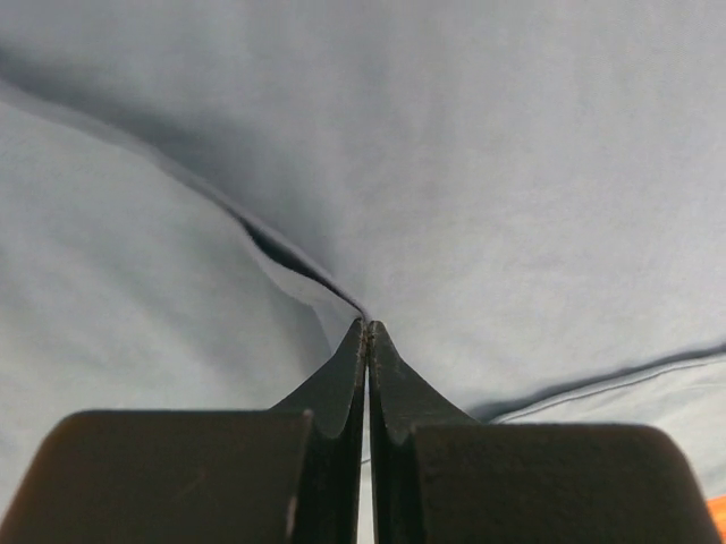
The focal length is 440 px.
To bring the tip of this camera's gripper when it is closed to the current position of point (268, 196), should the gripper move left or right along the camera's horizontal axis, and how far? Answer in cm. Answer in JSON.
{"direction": "left", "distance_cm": 3.6}

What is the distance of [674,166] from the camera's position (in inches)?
8.01

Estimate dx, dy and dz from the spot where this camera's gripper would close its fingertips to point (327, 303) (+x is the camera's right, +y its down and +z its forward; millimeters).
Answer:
(-17, -9, 33)

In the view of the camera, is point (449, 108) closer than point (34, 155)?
No

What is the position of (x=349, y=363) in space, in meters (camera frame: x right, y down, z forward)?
(-0.005, 0.021, 0.105)

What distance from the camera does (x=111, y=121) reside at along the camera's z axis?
0.449 ft

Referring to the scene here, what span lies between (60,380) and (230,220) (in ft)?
0.297

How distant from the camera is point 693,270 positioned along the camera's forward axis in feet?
0.770

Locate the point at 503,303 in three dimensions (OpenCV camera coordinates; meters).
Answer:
(0.062, 0.013, 0.208)

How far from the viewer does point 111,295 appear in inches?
6.22

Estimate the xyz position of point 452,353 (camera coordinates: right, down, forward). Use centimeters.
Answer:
(3.9, 3.7, 21.2)

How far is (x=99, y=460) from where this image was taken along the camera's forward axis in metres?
0.031

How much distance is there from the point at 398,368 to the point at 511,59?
12.7 centimetres

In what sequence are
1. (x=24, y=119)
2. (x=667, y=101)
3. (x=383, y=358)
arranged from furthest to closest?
(x=667, y=101), (x=24, y=119), (x=383, y=358)

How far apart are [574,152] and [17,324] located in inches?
8.84

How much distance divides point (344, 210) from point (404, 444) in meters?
0.135

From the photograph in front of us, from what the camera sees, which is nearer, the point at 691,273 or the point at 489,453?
the point at 489,453

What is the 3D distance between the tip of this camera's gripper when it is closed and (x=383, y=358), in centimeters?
4.1

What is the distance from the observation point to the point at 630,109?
0.185 meters

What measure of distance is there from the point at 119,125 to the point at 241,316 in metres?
0.078

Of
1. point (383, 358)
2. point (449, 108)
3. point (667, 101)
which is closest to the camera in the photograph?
point (383, 358)

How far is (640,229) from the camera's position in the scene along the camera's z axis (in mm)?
213

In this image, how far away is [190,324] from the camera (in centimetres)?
17.0

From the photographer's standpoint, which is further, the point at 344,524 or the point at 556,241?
the point at 556,241

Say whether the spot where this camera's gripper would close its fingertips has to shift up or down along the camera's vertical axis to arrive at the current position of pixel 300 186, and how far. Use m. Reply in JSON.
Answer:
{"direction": "up", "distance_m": 0.053}

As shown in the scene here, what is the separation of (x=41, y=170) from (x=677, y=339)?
0.313 m

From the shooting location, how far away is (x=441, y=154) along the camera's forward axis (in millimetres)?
171
